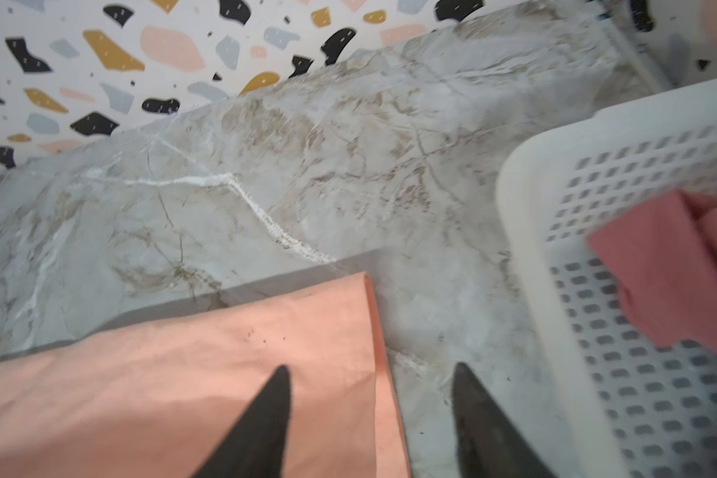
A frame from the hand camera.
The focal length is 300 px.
<question>Of the two upright gridlines in a rule-of-thirds overlay, which one, left or right, is closer to the cloth at pixel [703, 258]? Return JSON.</question>
<answer>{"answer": "right"}</answer>
<question>If the image is split into two equal columns numbered 0 and 1 from the left, which holds the cloth at pixel [703, 258], column 1 or column 0? Return JSON.</question>
<answer>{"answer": "column 1"}</answer>
